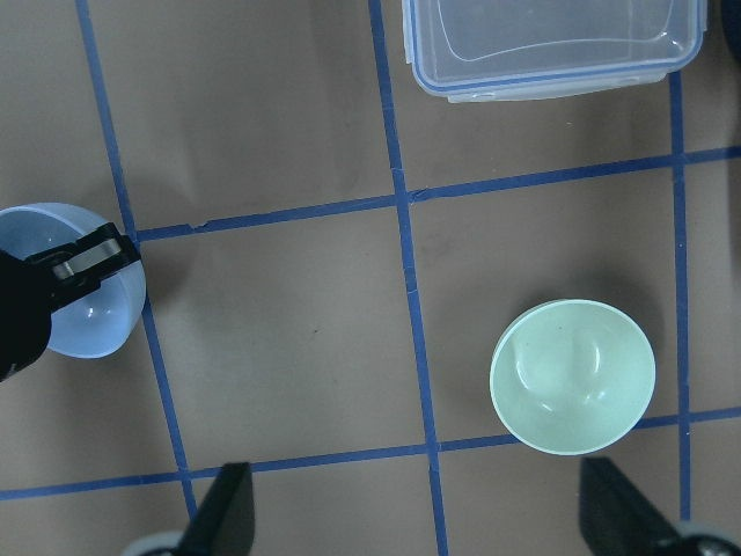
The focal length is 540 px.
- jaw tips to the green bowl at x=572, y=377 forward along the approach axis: 32.6 cm
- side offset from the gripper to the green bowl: right: 16.9 cm
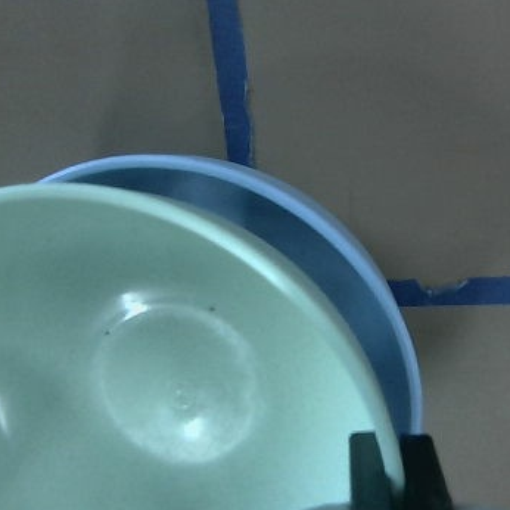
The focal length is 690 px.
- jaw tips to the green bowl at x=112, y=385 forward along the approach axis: 5.2 cm
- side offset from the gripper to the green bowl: left: 8.2 cm
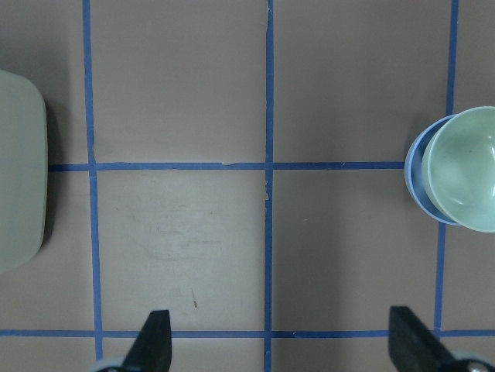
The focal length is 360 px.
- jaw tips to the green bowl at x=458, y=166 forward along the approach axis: 32.6 cm
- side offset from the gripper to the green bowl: right: 26.2 cm
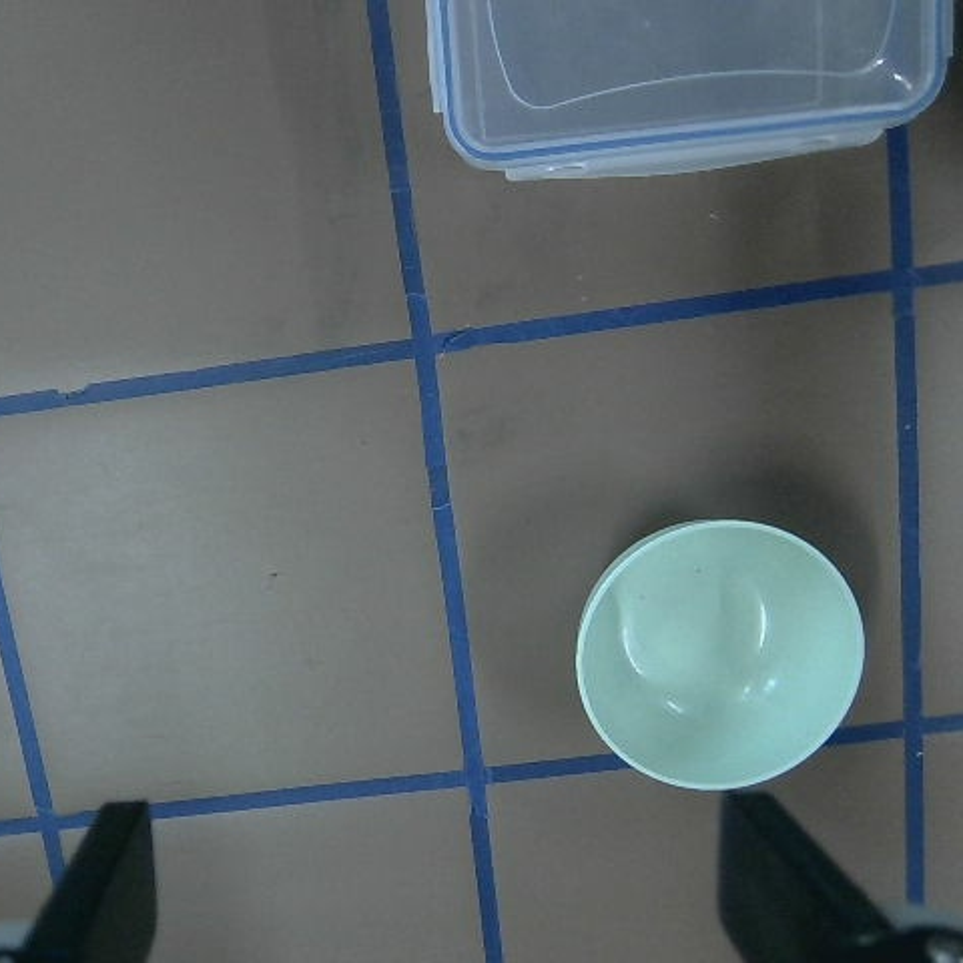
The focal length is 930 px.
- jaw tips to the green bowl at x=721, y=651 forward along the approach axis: 32.6 cm
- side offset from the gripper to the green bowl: right: 17.6 cm
